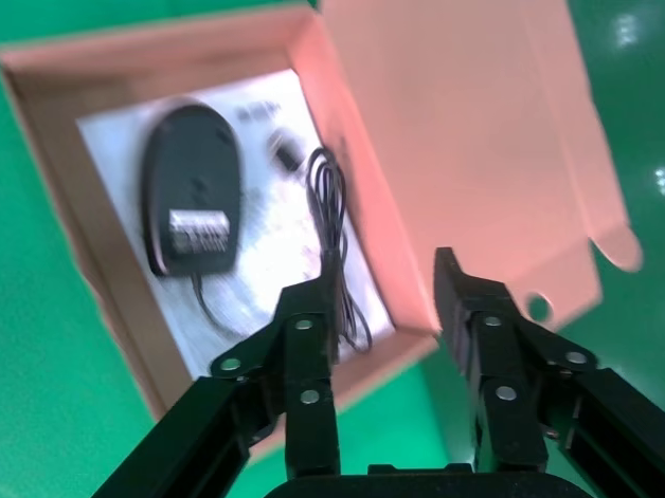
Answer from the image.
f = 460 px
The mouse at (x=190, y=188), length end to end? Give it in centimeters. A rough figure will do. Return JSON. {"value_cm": 11}
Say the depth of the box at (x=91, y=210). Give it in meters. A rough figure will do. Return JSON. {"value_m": 0.28}
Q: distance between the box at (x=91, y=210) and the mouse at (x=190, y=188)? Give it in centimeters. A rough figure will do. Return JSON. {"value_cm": 6}
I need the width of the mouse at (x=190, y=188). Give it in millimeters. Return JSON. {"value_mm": 61}
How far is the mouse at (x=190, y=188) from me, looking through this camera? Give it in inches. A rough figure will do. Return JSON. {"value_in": 12}
